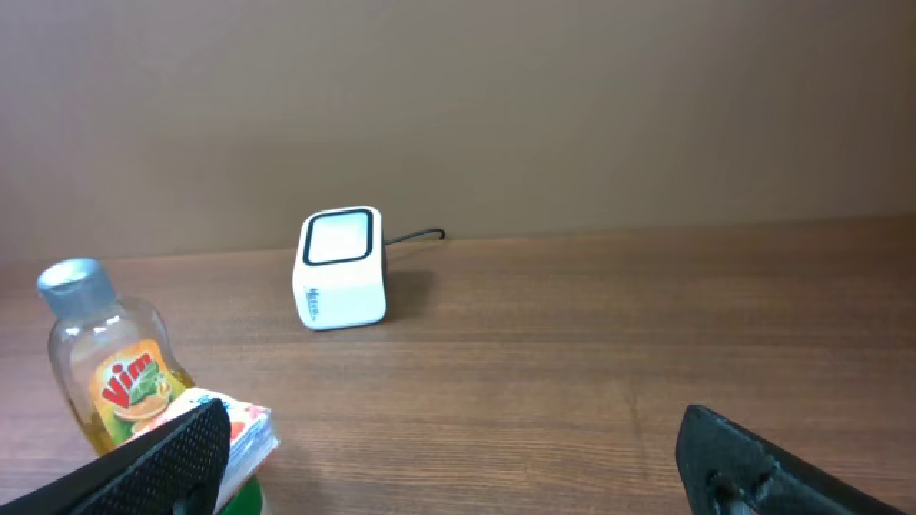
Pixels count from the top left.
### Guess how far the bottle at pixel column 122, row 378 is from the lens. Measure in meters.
0.277 meters from the camera.

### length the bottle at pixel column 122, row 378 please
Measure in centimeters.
close to 10.7 centimeters

